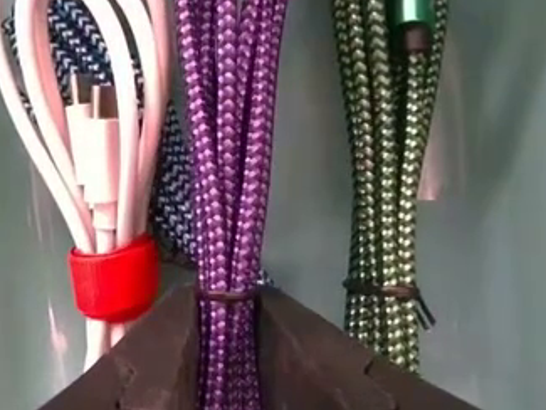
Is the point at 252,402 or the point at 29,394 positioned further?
the point at 29,394

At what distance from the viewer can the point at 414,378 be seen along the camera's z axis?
72 millimetres

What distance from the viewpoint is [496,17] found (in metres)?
0.128

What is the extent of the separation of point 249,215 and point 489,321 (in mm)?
78

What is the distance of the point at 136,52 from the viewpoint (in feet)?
0.377

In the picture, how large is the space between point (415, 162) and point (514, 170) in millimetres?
29

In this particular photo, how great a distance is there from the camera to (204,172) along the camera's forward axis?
100 mm

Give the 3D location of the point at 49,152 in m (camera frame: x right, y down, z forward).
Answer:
(-0.050, -0.012, 0.117)

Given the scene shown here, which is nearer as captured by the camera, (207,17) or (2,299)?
(207,17)

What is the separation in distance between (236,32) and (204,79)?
1.0 centimetres

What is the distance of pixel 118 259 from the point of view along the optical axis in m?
0.118

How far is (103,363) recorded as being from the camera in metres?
0.068

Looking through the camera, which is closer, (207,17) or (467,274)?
(207,17)

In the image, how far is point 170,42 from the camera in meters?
0.113

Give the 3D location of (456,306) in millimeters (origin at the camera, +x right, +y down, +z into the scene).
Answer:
(46, 26, 149)

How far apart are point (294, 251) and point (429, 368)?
0.153ft

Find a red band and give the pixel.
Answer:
(115, 281)

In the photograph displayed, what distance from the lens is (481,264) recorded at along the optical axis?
146mm
